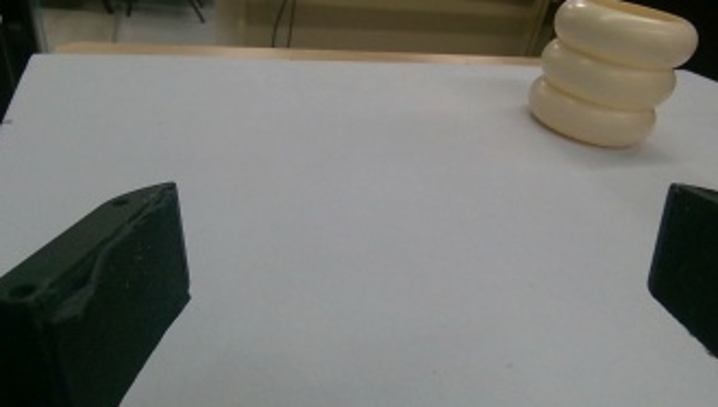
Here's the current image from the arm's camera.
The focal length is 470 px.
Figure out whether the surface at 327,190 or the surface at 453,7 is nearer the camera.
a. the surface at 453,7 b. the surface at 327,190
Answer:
b.
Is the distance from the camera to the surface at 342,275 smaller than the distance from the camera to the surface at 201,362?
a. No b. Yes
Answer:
a.
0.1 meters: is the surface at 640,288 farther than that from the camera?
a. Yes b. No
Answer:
a.
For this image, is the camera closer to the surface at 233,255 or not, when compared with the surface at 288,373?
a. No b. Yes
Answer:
a.
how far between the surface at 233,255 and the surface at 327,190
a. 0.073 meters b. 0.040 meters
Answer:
a.
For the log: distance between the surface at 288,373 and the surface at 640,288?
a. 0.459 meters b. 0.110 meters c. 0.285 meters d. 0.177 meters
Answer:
d.
